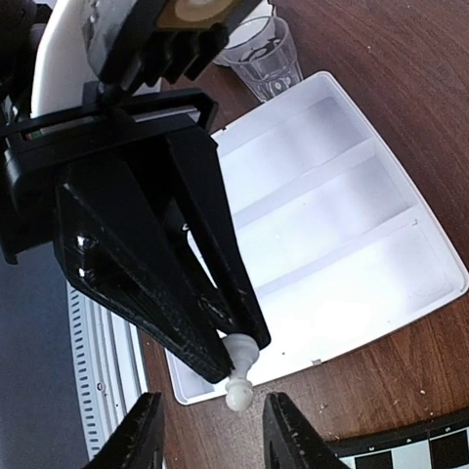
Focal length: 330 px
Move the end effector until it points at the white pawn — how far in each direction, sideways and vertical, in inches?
right 0.4 inches, up 0.5 inches
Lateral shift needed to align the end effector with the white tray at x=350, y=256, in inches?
right 5.1 inches
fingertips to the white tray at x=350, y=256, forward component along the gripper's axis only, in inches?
7.6 inches
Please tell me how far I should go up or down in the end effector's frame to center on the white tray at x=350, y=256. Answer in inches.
down 1.9 inches
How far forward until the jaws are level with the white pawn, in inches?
0.5 inches
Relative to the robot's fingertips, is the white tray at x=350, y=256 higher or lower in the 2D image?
higher
